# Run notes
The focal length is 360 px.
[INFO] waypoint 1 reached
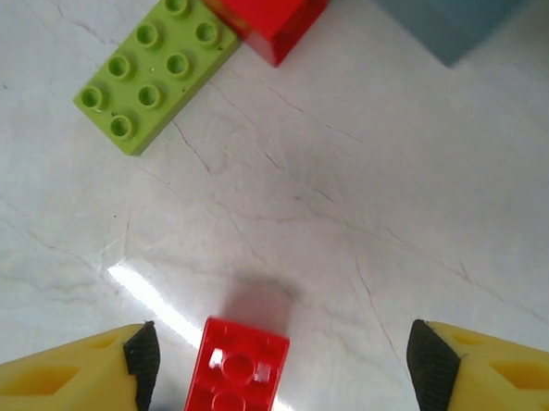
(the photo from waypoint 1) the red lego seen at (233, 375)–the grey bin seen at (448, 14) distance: 135 millimeters
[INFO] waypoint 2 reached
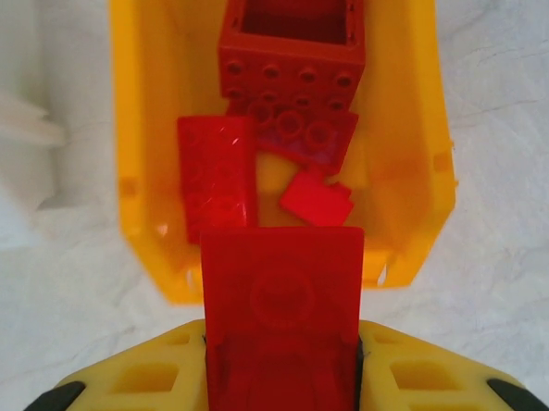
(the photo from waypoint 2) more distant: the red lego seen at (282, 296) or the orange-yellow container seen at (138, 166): The orange-yellow container
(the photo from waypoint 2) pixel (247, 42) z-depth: 153 millimeters
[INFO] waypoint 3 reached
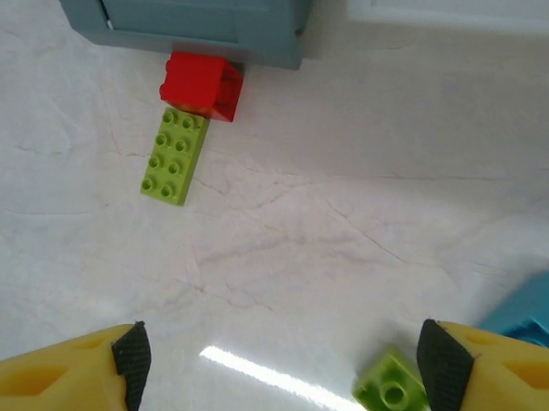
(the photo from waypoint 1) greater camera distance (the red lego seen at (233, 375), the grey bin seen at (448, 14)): The red lego
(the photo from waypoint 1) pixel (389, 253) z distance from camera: 149 millimeters
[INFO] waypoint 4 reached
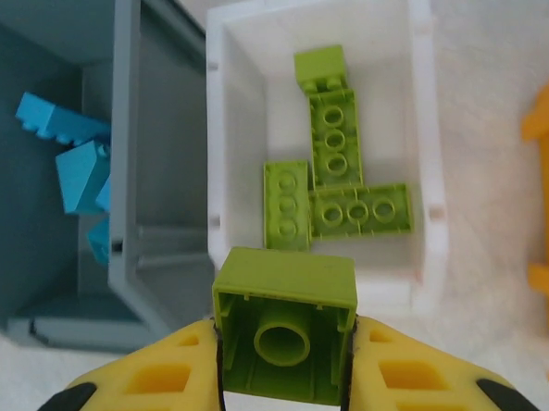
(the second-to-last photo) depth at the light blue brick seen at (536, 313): 162 millimeters
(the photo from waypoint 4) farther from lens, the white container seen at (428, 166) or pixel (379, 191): Pixel (379, 191)
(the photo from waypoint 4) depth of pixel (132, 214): 172 millimeters
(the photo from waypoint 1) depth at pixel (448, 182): 145 millimeters
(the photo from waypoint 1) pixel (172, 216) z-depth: 154 millimeters
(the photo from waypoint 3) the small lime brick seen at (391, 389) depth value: 193 millimeters
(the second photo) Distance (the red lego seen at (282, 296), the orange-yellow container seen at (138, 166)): 81 millimeters
